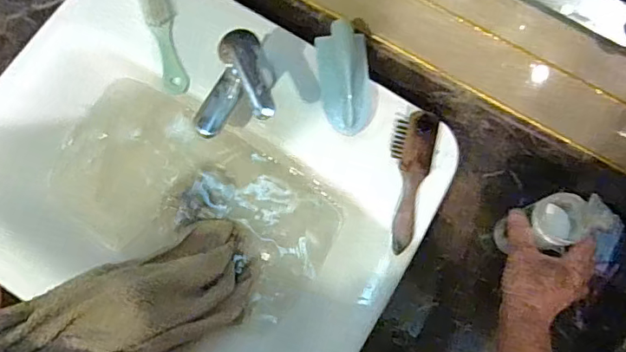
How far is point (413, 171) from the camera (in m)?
0.582
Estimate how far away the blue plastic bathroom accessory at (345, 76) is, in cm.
59.4
